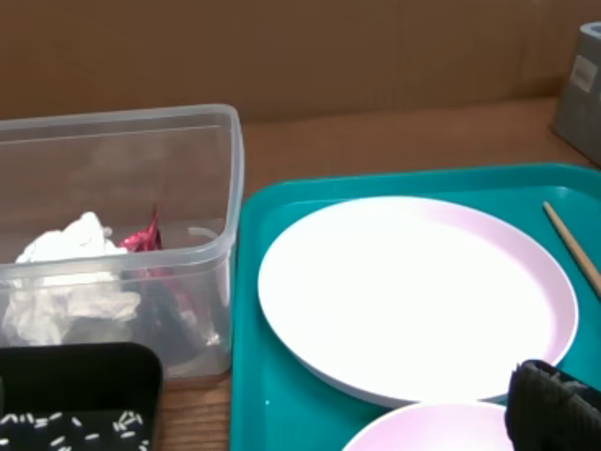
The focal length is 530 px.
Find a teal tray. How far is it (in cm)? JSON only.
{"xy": [297, 419], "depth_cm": 27.4}
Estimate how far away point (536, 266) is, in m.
0.335
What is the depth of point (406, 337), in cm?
31.0
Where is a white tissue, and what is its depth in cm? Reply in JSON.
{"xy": [57, 298], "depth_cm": 25.3}
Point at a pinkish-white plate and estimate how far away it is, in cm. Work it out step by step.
Location: (416, 297)
Endpoints: (263, 310), (571, 289)
Apparent span = √((571 − 263)² + (310 − 289)²) = 309 px
True span ≈ 18.2 cm
Distance from the camera = focal length × true span / apparent span = 530 × 18.2 / 309 = 31.2 cm
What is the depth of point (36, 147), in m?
0.407
